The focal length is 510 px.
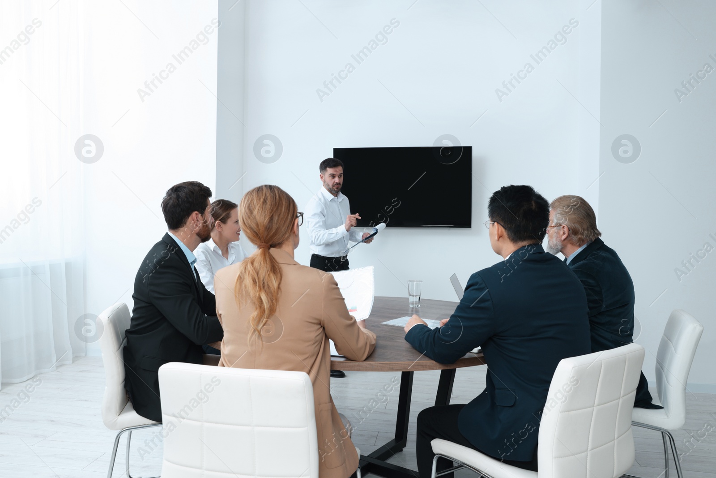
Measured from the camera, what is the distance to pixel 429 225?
15.0ft

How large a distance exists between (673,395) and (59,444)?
3085 millimetres

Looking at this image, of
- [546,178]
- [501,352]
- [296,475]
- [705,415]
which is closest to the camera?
[296,475]

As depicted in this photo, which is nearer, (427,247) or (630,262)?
(630,262)

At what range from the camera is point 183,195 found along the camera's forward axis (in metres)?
2.12

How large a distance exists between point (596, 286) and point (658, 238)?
2.15 m

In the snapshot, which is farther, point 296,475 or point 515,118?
point 515,118

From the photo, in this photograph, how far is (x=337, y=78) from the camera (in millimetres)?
4785

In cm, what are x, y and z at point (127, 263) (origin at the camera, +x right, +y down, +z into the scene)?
(-212, 23, 468)

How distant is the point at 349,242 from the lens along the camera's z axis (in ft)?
14.6

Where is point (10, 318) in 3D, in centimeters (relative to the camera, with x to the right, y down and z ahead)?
(-266, 61, 389)

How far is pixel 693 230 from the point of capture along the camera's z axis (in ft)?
12.4

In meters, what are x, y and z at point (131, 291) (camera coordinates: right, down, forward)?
(-2.06, 0.48, 4.62)

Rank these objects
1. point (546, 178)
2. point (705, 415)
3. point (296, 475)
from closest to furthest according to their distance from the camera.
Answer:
1. point (296, 475)
2. point (705, 415)
3. point (546, 178)

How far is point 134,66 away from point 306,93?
5.12ft

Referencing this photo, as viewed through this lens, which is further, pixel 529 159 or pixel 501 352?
pixel 529 159

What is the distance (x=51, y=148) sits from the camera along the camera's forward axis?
4215 millimetres

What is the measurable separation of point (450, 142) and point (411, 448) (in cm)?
272

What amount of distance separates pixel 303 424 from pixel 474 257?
3522mm

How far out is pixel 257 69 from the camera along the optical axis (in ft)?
16.3

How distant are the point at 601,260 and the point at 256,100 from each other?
3783 mm

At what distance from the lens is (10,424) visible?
309cm

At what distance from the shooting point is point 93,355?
183 inches
